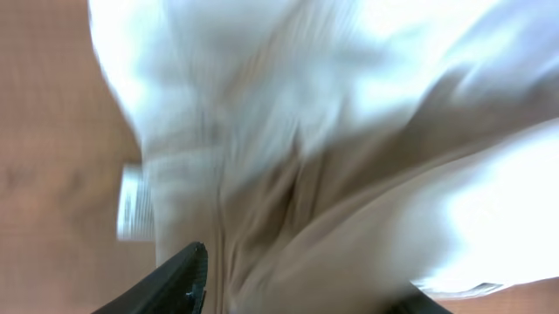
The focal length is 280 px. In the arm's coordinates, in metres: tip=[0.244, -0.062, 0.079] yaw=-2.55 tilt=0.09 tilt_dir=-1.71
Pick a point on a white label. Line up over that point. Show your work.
White label: pixel (132, 205)
Going straight down, the gripper lands at: (271, 161)
Offset right in the image ≈ -0.091 m
Offset up in the image ≈ -0.033 m
Image right, in the arm's axes = (cos(yaw), sin(yaw)) = (cos(-2.55), sin(-2.55)) = (-0.830, -0.558)
Image up, in the arm's axes = (-sin(yaw), cos(yaw)) = (0.558, -0.830)
Move = offset right × image right + offset up × image up = -0.091 × (-0.830, -0.558) + (-0.033) × (0.558, -0.830) = (0.057, 0.078) m
Goal = tip + move = (0.244, -0.062) + (0.057, 0.078) = (0.301, 0.016) m
Distance to move = √(0.057² + 0.078²) = 0.097 m
Lined up already (within 0.02 m)? 0.097 ≥ 0.02, so no
